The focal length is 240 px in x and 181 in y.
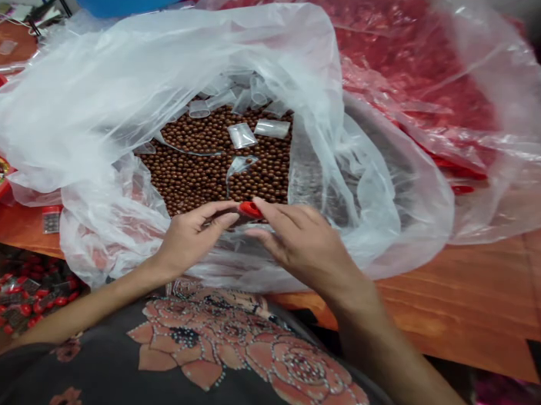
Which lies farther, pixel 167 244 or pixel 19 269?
pixel 19 269

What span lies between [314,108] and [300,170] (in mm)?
120

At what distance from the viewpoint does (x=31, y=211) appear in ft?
1.096

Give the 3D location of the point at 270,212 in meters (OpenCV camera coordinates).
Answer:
(-0.003, 0.014, 0.290)

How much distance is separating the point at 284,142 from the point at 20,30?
908mm

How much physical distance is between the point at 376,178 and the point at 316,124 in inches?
4.84

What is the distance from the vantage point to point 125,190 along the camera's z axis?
1.130 ft

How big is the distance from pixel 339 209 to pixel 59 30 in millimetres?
735

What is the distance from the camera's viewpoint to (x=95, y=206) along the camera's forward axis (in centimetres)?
30.0

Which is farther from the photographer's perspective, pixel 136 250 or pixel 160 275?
pixel 136 250

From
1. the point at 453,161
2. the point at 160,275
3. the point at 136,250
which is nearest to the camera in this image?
the point at 160,275

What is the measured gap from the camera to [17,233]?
32.5cm

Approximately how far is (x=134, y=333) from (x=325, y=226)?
225mm

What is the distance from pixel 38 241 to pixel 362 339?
0.502 m

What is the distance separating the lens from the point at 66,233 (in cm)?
27.9

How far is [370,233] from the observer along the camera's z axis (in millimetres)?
397

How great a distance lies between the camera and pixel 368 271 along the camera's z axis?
0.398 meters

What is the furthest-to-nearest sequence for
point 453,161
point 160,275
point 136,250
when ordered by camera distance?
point 453,161 > point 136,250 > point 160,275

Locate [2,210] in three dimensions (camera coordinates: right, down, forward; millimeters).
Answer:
(-506, 29, 320)

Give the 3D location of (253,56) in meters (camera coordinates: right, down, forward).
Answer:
(-0.025, -0.304, 0.385)

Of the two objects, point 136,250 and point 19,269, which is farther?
point 19,269

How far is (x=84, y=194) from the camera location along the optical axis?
284 mm

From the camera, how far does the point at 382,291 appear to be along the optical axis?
1.603 feet
